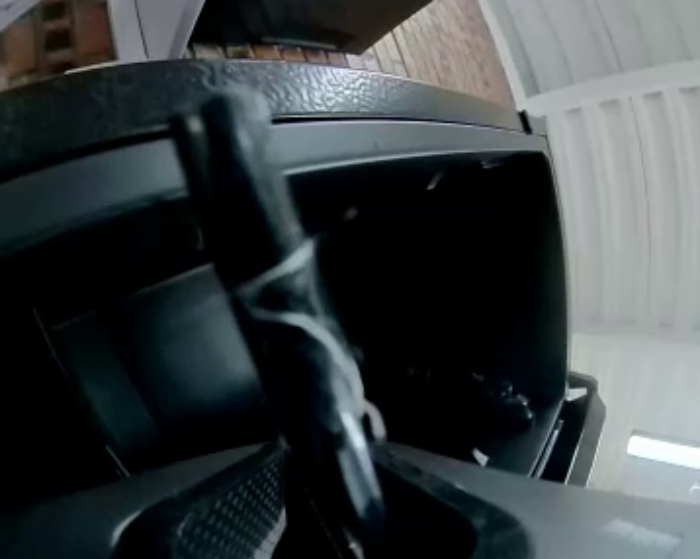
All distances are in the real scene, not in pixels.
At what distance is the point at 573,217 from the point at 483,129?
210.6 centimetres

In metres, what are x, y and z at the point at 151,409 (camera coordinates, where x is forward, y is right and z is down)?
(0.288, -0.238, 0.156)

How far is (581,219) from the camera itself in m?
1.682

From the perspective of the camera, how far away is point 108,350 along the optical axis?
259 millimetres

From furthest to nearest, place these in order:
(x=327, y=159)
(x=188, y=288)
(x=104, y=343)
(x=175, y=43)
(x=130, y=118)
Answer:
1. (x=188, y=288)
2. (x=104, y=343)
3. (x=175, y=43)
4. (x=327, y=159)
5. (x=130, y=118)

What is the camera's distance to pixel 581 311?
1830 millimetres

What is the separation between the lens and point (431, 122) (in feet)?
0.392

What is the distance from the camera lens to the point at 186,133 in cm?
6.1

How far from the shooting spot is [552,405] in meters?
0.331

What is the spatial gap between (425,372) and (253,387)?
24.8 cm

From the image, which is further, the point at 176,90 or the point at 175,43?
the point at 175,43

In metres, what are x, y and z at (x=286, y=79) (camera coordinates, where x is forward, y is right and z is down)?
(0.074, -0.016, -0.057)

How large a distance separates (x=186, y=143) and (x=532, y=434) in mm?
410

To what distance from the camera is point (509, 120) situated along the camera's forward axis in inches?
7.79

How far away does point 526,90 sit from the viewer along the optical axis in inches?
62.52

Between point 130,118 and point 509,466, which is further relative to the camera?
point 509,466

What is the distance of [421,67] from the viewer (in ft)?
2.686

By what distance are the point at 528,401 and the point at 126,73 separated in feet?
1.409

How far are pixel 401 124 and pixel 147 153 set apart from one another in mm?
86

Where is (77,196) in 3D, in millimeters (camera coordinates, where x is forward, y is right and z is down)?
(42, -51, -17)

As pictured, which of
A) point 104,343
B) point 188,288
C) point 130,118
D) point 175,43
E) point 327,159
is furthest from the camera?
point 188,288

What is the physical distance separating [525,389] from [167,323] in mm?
464

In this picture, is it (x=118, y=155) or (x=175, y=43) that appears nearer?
(x=118, y=155)
